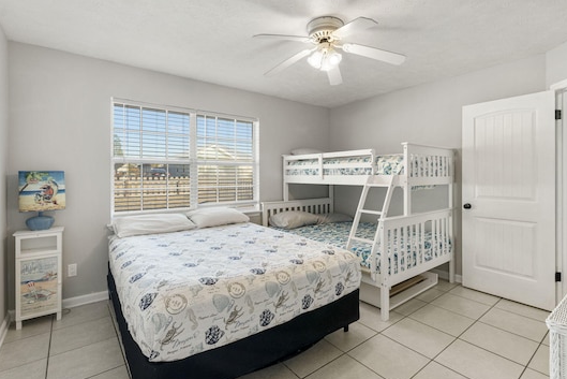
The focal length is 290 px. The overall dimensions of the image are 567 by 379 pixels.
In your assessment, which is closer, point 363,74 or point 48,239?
point 48,239

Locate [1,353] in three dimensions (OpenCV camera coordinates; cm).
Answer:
(-203, 118, 218)

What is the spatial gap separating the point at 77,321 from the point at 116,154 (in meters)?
1.66

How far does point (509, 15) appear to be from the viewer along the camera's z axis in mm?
2111

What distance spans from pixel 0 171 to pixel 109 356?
1703mm

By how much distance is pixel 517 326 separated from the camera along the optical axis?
8.18 ft

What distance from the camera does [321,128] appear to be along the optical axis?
5.00m

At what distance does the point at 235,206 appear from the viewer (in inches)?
160

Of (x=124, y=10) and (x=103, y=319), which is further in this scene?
(x=103, y=319)

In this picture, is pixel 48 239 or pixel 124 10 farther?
pixel 48 239

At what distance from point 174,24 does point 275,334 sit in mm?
2427

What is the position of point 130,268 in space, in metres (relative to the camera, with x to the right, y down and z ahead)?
(-1.05, 0.54, 2.03)

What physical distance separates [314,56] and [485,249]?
2752mm

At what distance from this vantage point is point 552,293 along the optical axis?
2733mm

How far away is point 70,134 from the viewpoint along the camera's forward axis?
9.51 ft

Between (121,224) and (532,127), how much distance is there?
4177mm

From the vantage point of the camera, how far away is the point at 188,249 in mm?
2434

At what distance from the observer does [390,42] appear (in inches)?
101

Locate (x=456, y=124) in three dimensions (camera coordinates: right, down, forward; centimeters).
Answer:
(211, -80, 347)

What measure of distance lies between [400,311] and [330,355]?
1.02 metres

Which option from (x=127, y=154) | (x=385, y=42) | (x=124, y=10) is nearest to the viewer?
(x=124, y=10)

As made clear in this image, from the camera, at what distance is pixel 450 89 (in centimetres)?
348

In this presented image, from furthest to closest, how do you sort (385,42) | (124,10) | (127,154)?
(127,154)
(385,42)
(124,10)
